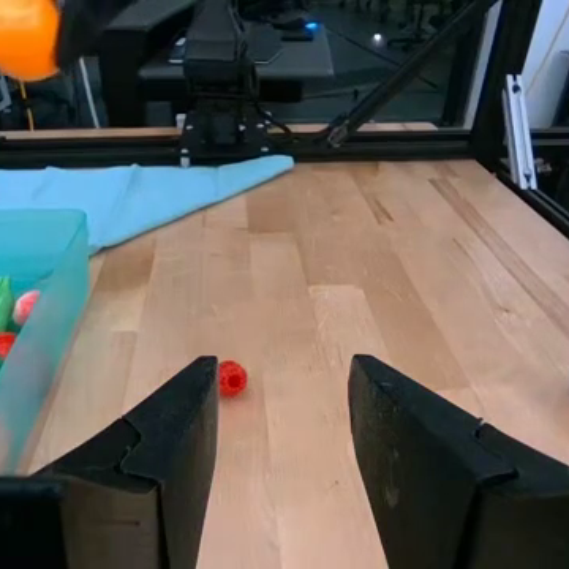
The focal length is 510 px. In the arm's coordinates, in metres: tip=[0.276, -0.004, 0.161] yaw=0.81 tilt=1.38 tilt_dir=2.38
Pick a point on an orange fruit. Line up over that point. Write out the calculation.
Orange fruit: pixel (16, 24)
Spot straight below the gripper: below the image
Offset right in the image ≈ -0.136 m
Offset up in the image ≈ 0.243 m
Image right, in the arm's axes = (cos(yaw), sin(yaw)) = (cos(0.81), sin(0.81)) = (0.689, 0.724)
Image up, in the arm's axes = (-sin(yaw), cos(yaw)) = (-0.724, 0.689)
Move = offset right × image right + offset up × image up = -0.136 × (0.689, 0.724) + 0.243 × (-0.724, 0.689) = (-0.270, 0.069) m
Target = tip + move = (0.276, -0.004) + (-0.270, 0.069) = (0.006, 0.065) m
Length of the move = √((-0.270)² + 0.069²) = 0.279 m
Lined up already (within 0.02 m)? 0.279 ≥ 0.02, so no
